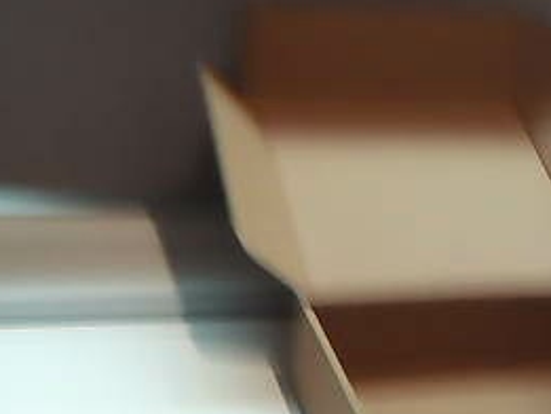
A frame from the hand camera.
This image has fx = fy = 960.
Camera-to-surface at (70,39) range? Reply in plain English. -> In this image, the depth of the surface at (70,39) is roughly 64.4 cm.
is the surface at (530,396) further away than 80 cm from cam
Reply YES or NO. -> NO
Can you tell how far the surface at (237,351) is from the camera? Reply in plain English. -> In this image, the depth of the surface at (237,351) is roughly 59.0 cm.
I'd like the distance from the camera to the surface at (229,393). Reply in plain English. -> The camera is separated from the surface at (229,393) by 55.1 cm.
